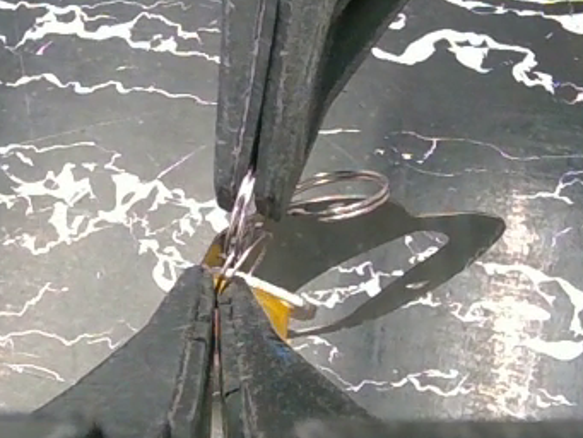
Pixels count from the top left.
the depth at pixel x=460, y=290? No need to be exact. 362 millimetres
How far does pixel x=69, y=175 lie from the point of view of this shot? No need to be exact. 386 millimetres
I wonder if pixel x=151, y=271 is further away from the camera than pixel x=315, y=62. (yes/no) yes
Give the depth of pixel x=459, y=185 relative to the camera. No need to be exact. 380 millimetres
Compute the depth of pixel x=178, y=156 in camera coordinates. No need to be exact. 388 millimetres
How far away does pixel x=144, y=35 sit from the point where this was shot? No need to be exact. 415 millimetres
